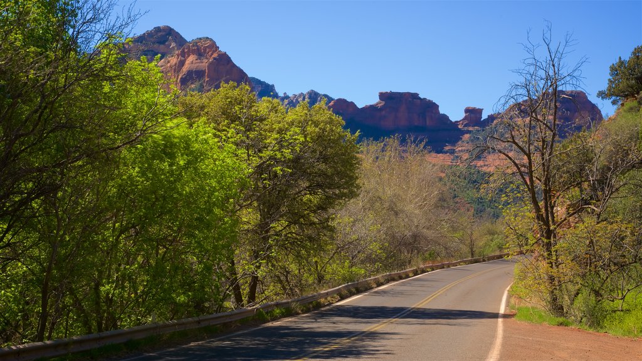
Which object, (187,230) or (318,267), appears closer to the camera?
(187,230)

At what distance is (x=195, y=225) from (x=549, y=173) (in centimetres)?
1252

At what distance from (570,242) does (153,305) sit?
13.5 meters

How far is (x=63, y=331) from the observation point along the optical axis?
43.2 ft

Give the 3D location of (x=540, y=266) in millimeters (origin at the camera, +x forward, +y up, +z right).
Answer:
(17828, -2846, 7308)

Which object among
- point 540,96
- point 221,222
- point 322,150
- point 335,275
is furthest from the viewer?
point 335,275

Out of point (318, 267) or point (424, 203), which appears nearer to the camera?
point (318, 267)

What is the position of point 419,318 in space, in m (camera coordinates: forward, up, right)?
(18.19, -4.67, 3.35)

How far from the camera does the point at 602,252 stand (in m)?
17.0

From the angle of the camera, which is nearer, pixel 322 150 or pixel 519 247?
pixel 519 247

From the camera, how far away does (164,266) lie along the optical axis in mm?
12570

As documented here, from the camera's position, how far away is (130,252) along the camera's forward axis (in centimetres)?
1248

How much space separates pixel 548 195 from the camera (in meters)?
18.3

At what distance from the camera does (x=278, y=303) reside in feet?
58.6

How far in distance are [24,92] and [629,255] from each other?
58.4 feet

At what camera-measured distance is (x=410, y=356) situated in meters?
10.6

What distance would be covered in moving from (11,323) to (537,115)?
16.5 metres

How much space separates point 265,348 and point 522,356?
522 centimetres

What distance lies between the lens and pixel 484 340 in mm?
13133

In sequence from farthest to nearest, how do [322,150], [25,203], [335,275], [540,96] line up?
[335,275]
[322,150]
[540,96]
[25,203]

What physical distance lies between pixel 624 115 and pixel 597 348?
30641mm

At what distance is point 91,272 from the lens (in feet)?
38.1

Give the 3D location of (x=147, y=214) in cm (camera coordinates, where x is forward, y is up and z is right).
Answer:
(1236, -77, -401)
